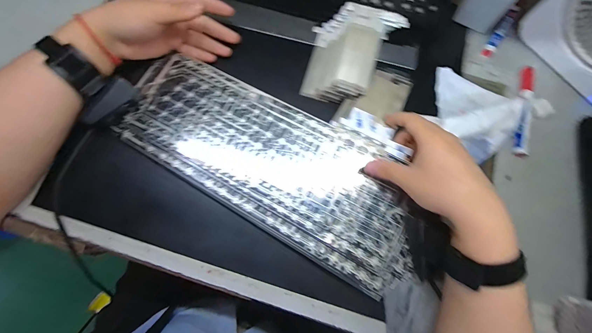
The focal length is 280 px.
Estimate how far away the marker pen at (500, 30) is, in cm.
42.0
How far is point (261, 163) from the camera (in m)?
0.340
